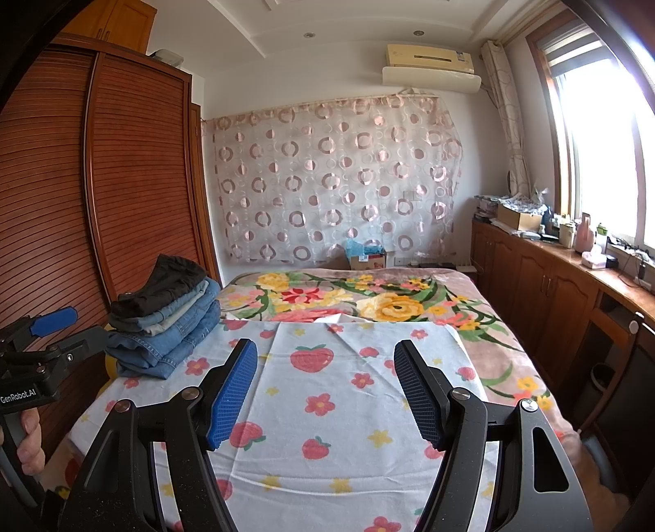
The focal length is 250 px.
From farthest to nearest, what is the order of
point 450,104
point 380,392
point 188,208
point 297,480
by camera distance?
1. point 450,104
2. point 188,208
3. point 380,392
4. point 297,480

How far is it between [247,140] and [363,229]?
4.616ft

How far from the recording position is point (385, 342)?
0.511 meters

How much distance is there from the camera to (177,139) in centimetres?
112.3

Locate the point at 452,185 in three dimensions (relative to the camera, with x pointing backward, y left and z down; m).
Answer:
(-2.068, -1.187, -0.888)

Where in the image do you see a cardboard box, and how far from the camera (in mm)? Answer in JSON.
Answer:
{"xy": [370, 260], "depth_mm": 2167}

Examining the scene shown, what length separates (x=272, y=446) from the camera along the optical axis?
0.983 ft

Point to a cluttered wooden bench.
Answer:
[573, 262]

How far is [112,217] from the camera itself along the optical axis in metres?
0.772

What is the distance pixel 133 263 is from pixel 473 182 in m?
2.679

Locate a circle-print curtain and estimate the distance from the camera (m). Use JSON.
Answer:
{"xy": [336, 184], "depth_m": 2.195}

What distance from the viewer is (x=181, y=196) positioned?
124.4cm

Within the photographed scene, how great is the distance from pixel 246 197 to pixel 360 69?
166.3 cm

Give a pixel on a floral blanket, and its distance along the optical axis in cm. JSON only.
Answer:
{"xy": [368, 295], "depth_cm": 139.2}

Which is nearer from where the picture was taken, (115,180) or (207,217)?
(115,180)

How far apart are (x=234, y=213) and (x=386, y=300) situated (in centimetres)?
179.0

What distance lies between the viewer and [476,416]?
0.060 meters

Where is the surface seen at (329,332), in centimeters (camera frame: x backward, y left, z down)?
(-57.0, -0.9, 11.6)

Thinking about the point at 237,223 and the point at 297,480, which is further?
the point at 237,223

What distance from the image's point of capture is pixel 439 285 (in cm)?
143.9

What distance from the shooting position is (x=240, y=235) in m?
2.456
